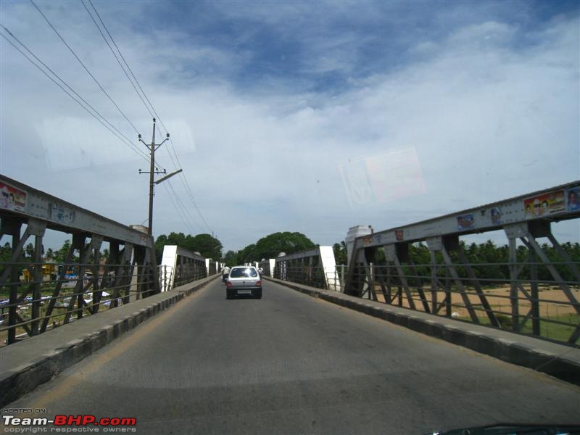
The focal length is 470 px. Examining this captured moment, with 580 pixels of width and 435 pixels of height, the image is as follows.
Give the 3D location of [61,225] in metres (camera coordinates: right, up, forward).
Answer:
(-4.61, -0.17, 9.52)

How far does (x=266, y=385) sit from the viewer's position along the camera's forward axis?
220 inches

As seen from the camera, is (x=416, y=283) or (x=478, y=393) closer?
(x=478, y=393)

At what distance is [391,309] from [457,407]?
7.86 meters

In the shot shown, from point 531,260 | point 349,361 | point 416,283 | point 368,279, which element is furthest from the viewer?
point 368,279

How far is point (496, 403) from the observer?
15.7 ft

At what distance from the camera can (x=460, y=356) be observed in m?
7.15

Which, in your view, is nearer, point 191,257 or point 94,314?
point 94,314

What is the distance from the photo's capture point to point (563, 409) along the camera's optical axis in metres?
4.56

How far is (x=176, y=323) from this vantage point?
462 inches

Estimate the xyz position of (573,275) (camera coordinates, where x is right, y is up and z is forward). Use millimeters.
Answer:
(4338, -881, 7211)

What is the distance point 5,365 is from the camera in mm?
5543

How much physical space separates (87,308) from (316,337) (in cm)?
545

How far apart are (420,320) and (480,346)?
7.93 feet

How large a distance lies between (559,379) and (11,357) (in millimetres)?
6808

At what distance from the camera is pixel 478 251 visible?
38.8 metres

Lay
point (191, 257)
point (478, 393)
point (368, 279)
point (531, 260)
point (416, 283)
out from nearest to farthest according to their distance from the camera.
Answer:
1. point (478, 393)
2. point (531, 260)
3. point (416, 283)
4. point (368, 279)
5. point (191, 257)

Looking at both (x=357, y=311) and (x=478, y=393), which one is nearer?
(x=478, y=393)

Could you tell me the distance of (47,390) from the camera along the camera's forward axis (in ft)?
18.0

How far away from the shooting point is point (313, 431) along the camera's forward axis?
4.13 meters

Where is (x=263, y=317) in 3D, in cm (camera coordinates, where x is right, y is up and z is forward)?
(-71, -270, 1268)

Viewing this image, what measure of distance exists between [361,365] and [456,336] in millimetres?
2495

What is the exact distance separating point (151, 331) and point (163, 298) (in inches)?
283
